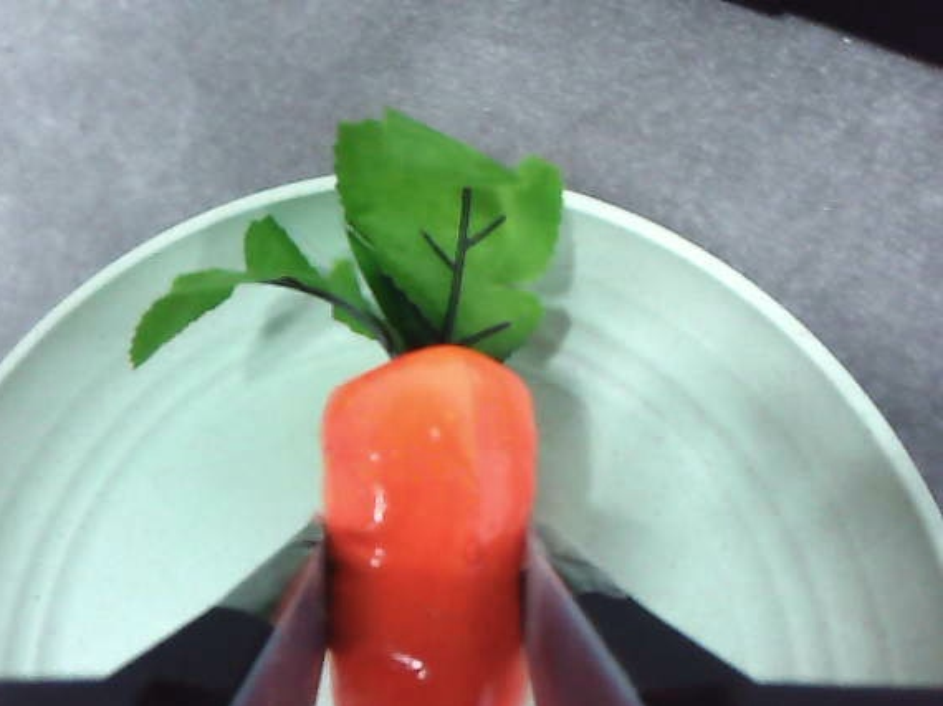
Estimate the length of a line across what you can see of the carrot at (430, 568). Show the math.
Physical span ≈ 3.1 cm
Endpoints: (330, 570), (519, 567)
Apparent span = √((519 - 330)² + (570 - 567)²) = 189 px
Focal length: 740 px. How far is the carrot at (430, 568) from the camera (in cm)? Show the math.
Distance from the camera = focal length × physical span / apparent span = 740 × 3.1 / 189 = 12.1 cm
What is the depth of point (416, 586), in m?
0.12
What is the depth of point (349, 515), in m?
0.12
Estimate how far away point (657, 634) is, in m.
0.09
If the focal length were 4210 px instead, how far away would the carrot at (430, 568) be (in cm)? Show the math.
Distance from the camera = focal length × physical span / apparent span = 4210 × 3.1 / 189 = 69.1 cm
